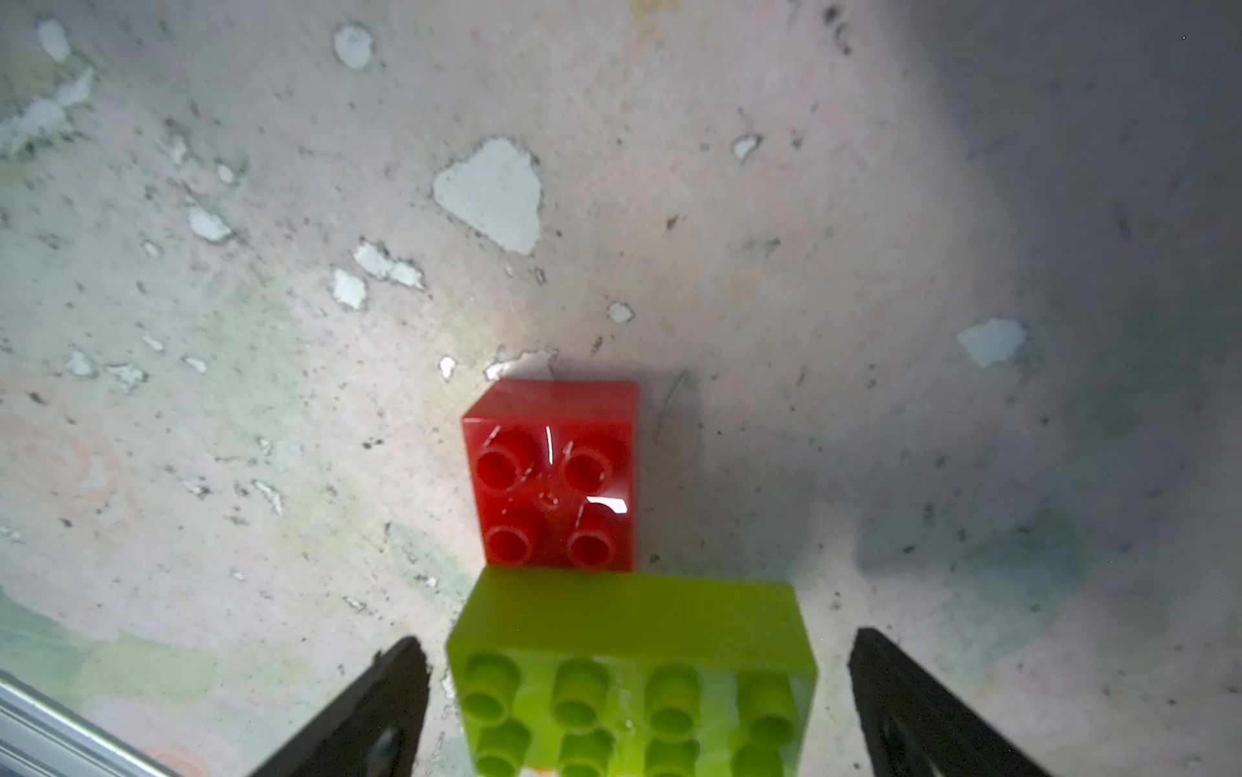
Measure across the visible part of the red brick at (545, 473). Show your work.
Actual size ≈ 3.1 cm
Edges: (470, 472), (634, 476)
Size in pixels = sqrt((634 - 470)^2 + (476 - 472)^2) = 164 px
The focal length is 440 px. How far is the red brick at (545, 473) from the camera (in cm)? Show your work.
Distance from the camera = focal length * actual size / size in pixels = 440 * 3.1 / 164 = 8.3 cm
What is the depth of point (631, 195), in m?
0.08
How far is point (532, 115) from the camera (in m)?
0.08
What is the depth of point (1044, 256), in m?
0.08
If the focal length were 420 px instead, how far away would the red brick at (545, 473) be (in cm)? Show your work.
Distance from the camera = focal length * actual size / size in pixels = 420 * 3.1 / 164 = 7.9 cm
